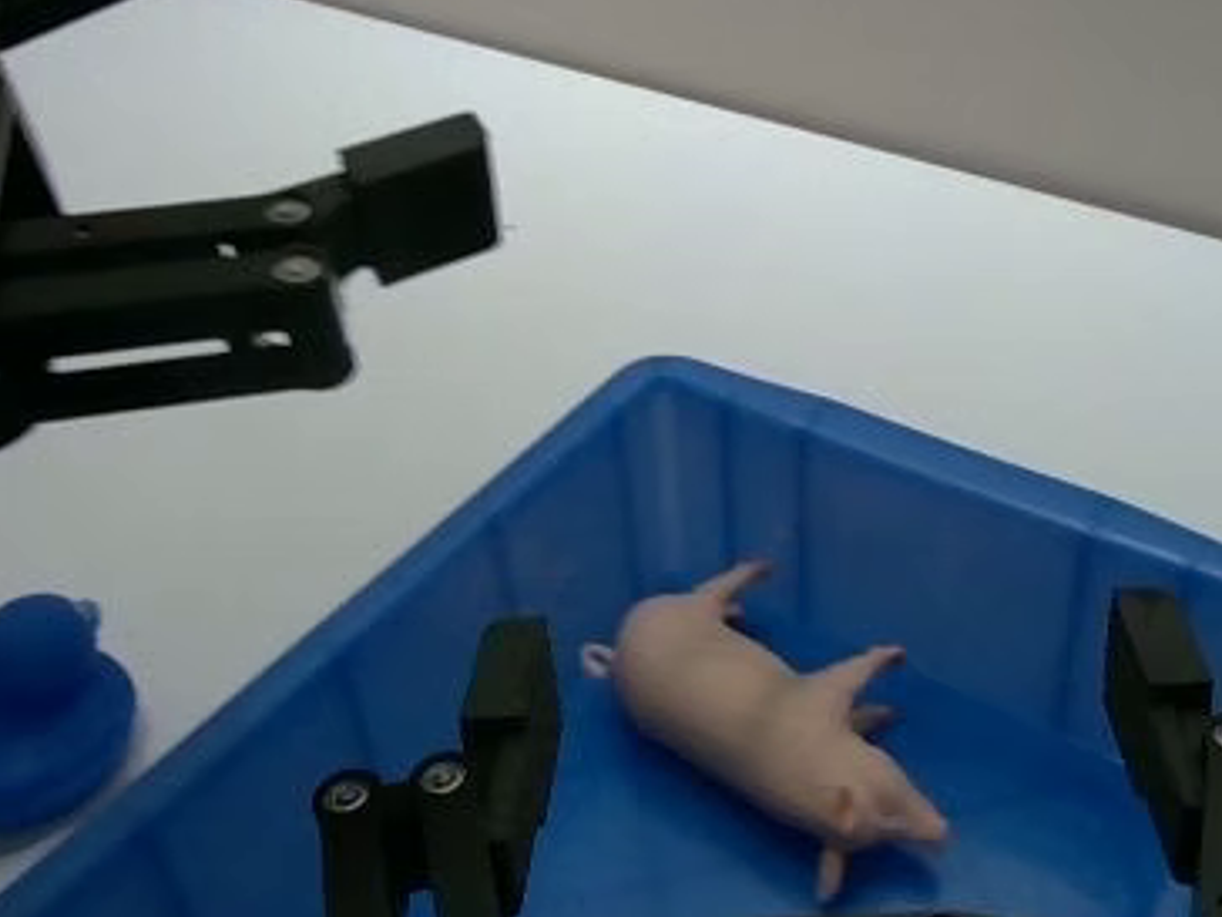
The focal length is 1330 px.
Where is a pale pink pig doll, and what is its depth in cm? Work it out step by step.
Position in the image: (770, 723)
Endpoints: (668, 596), (937, 844)
Size in the image = √((937 − 668)² + (844 − 596)²) = 366 px
Physical size ≈ 8.6 cm
Distance from the camera = focal length × physical size ÷ size in the image = 1330 × 8.6 ÷ 366 = 31.3 cm
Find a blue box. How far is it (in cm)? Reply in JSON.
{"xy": [968, 471], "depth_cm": 31.1}
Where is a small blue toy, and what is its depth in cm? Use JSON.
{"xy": [31, 717], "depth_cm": 30.7}
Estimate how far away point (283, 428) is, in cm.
44.2
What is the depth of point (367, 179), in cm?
16.7
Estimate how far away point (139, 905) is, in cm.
23.7
